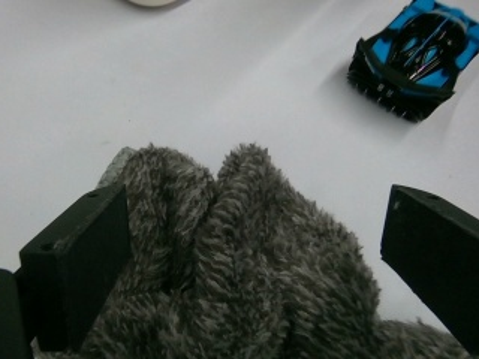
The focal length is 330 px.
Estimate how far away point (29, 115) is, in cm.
20.6
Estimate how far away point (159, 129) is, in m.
0.21
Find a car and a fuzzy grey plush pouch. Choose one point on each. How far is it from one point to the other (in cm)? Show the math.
Car: pixel (409, 63), depth ≈ 22.3 cm
Fuzzy grey plush pouch: pixel (246, 283), depth ≈ 10.5 cm
Offset in the image plane ≈ 16.5 cm
Depth offset = 22.3 - 10.5 = 11.8 cm
Distance = sqrt(offset in the image plane^2 + depth offset^2) = sqrt(16.5^2 + 11.8^2) = 20.3 cm
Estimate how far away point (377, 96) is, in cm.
23.5
